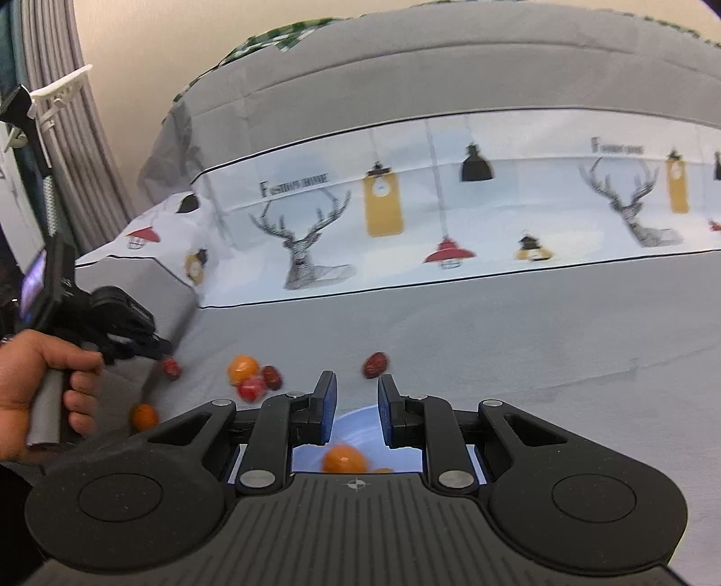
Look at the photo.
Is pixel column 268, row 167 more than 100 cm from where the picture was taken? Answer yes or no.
No
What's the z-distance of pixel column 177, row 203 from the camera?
62.8 cm
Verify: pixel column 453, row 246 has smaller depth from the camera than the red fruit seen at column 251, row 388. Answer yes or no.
No
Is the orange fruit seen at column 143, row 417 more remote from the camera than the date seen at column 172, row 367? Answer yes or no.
No
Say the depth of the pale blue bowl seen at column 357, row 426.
30.0 cm
